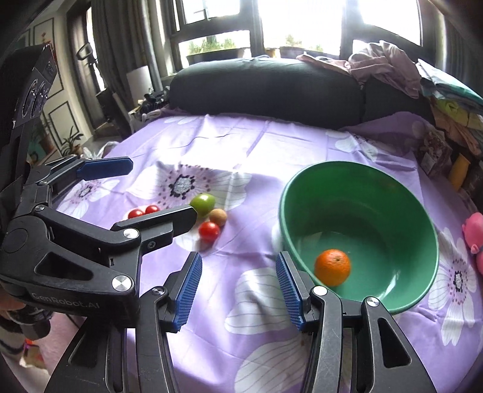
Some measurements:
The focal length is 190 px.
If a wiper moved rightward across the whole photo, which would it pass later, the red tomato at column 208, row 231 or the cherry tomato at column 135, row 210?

The red tomato.

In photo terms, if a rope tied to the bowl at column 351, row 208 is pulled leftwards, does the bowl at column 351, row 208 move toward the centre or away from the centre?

Toward the centre.

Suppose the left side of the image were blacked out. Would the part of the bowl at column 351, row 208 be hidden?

No.

